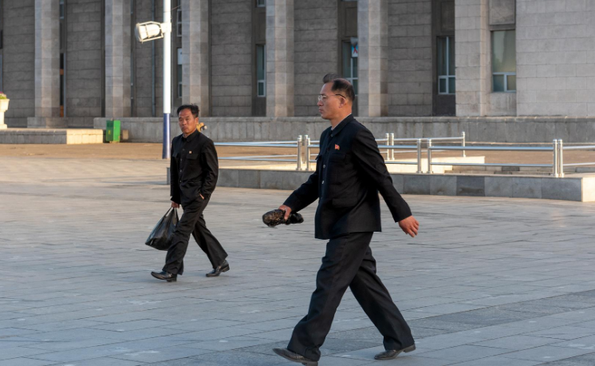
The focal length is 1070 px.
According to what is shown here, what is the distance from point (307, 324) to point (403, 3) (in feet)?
128

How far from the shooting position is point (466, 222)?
15.7m

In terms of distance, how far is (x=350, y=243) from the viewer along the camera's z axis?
265 inches

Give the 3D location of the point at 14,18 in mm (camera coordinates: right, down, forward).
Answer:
(-15296, -8866, 57738)

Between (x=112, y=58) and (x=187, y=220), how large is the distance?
40.8 meters

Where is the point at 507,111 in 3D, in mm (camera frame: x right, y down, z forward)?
(7594, -2579, 38632)

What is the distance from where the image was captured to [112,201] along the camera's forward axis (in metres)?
19.4

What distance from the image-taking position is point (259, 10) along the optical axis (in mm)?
48923

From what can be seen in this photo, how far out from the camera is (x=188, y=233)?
10421mm

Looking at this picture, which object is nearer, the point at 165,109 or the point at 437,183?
the point at 437,183

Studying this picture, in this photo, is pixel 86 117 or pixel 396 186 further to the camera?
pixel 86 117

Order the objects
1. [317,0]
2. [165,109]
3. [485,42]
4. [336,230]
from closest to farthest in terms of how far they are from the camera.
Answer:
[336,230], [165,109], [485,42], [317,0]

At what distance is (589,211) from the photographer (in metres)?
17.1

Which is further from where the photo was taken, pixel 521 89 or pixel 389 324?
pixel 521 89

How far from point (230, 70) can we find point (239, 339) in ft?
142

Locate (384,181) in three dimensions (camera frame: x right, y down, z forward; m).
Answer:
(0.55, -0.01, 6.73)

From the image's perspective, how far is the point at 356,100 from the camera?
149 ft

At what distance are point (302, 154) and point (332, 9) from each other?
984 inches

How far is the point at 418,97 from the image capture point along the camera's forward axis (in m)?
44.8

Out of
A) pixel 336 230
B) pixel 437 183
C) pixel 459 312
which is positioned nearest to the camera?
pixel 336 230

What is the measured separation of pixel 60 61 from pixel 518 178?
40.6m

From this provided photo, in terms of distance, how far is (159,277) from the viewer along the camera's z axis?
33.5 feet

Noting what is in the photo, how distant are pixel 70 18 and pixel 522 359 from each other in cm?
5164
